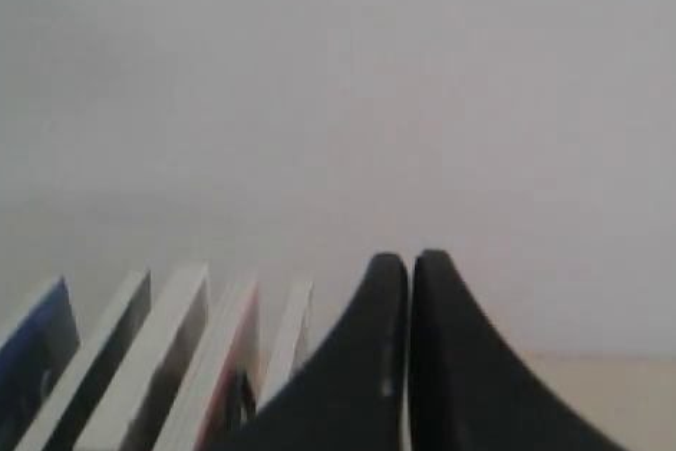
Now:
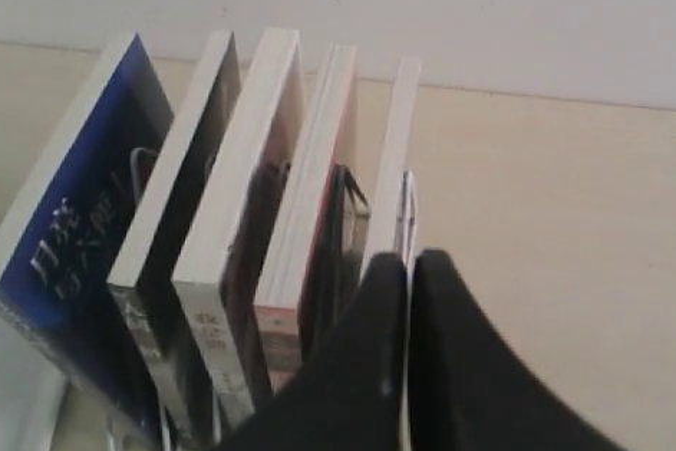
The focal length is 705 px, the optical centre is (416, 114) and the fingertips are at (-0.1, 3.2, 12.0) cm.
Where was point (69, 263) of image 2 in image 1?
out of view
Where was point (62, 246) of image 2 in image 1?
out of view
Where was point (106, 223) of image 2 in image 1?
[8, 445]
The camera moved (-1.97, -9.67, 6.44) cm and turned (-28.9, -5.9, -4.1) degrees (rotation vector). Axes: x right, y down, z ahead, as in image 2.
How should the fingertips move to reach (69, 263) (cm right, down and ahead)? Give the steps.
Match in image 1: out of view, so can't triangulate
Estimated depth ≈ 31.4 cm
Right of the camera ≈ -15.3 cm
Down from the camera ≈ 6.6 cm
From the fingertips = (right, down, depth) − fingertips = (-15.3, 6.6, 31.4) − (-0.1, 3.2, 12.0) = (-15.2, 3.4, 19.4) cm
Between the fingers? no
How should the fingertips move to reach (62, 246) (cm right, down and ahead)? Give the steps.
Match in image 1: out of view, so can't triangulate
Estimated depth ≈ 30.9 cm
Right of the camera ≈ -15.3 cm
Down from the camera ≈ 5.7 cm
From the fingertips = (right, down, depth) − fingertips = (-15.3, 5.7, 30.9) − (-0.1, 3.2, 12.0) = (-15.2, 2.5, 18.9) cm
Between the fingers? no
